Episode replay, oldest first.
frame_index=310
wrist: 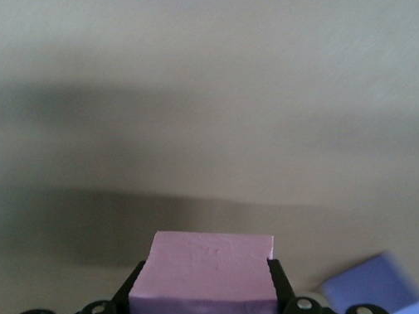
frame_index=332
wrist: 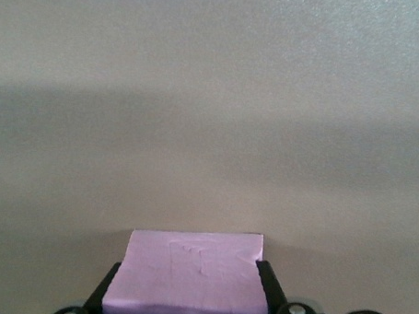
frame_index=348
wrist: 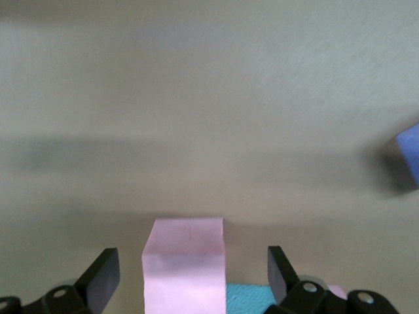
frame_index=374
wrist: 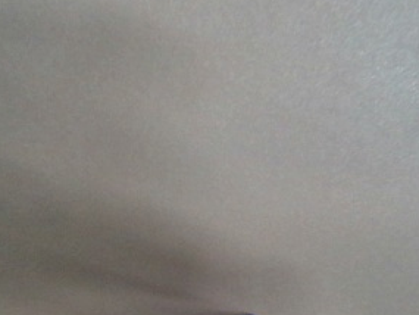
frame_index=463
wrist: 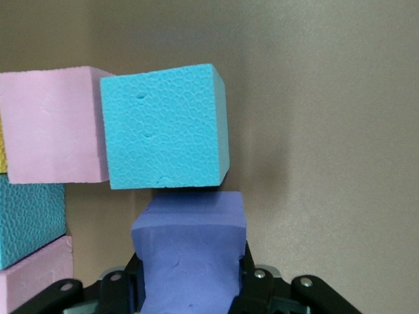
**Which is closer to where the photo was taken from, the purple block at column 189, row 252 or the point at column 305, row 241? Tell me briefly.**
The purple block at column 189, row 252 is the nearer one.

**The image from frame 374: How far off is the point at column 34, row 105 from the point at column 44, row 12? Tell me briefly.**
It's about 1.2 inches.

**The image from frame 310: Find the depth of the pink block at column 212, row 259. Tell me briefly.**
Roughly 5.7 inches from the viewpoint.

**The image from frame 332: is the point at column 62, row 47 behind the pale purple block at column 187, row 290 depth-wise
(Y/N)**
Y

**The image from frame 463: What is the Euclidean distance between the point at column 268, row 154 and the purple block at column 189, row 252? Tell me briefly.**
Around 3.5 inches.

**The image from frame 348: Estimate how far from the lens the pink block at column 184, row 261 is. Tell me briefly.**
I'd say 7.3 inches.

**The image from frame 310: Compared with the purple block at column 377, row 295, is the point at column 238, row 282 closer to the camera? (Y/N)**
Y

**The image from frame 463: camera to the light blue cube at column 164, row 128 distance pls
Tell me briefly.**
About 4.9 inches from the camera.

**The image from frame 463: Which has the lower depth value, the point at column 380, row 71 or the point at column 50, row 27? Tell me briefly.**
The point at column 380, row 71 is in front.

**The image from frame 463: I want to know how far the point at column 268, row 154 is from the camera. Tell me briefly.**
Around 7.0 inches.

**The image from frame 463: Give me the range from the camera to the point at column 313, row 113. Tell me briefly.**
6.8 inches from the camera.

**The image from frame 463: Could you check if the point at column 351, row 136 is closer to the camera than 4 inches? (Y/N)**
N

